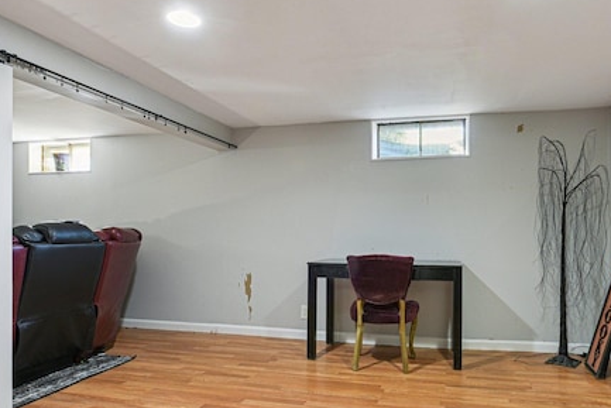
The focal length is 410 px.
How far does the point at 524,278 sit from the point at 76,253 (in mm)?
3649

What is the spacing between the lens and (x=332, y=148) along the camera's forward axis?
164 inches

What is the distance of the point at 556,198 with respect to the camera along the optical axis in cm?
347

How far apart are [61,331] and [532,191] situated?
4005 millimetres

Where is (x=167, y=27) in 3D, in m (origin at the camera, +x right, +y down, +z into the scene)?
(-0.72, -0.94, 2.40)

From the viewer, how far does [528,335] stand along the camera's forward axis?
136 inches

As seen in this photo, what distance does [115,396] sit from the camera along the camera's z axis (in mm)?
2738

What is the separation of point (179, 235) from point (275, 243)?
43.8 inches

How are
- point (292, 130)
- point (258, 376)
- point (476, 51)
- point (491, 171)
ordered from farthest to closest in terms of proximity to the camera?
point (292, 130), point (491, 171), point (258, 376), point (476, 51)

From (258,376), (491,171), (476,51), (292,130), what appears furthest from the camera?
(292,130)

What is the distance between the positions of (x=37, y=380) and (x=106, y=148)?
2.74 meters

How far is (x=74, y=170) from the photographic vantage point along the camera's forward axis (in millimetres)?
5209

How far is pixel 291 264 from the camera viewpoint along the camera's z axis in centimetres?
422

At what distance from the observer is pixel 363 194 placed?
404 cm

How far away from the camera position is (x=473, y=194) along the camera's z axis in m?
3.70

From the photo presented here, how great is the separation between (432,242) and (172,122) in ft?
8.25

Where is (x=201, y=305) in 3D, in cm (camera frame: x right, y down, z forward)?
(-110, 110, 451)

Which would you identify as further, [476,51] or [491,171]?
[491,171]

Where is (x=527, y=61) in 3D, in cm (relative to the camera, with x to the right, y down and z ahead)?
(142, -91, 257)

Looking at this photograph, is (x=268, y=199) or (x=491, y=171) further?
(x=268, y=199)

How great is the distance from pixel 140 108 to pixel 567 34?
9.53 ft

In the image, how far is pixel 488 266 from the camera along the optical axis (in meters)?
3.61

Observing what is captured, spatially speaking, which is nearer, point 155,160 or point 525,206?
point 525,206
